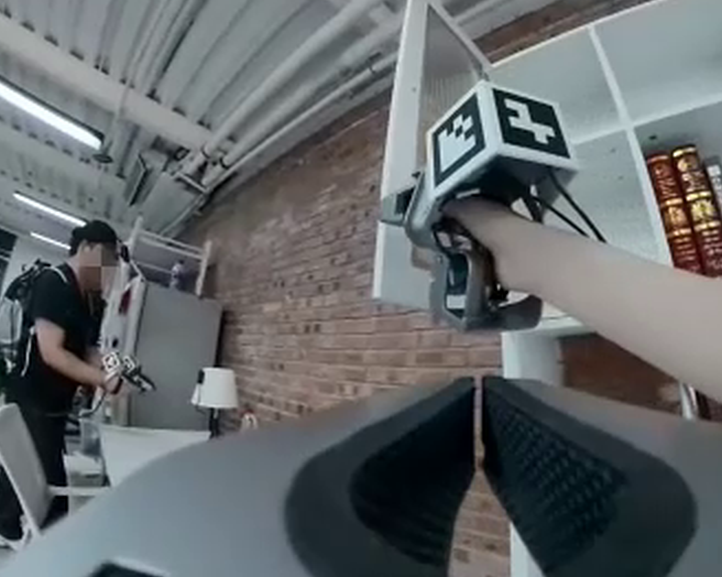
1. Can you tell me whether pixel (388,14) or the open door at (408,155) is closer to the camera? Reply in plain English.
Of the two, pixel (388,14) and the open door at (408,155), the one nearest the camera is the open door at (408,155).
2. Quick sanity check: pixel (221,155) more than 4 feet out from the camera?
Yes
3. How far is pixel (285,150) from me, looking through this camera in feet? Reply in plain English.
Looking through the camera, pixel (285,150) is about 7.8 feet away.
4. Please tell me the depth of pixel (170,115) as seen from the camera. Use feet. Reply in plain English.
The depth of pixel (170,115) is 8.7 feet.
